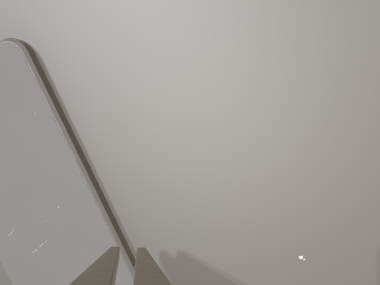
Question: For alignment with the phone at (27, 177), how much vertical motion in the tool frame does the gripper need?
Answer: Up by 19 mm

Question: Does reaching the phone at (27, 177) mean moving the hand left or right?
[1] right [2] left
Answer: 2

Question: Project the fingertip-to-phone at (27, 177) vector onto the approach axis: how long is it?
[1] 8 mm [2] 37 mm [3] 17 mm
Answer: 2

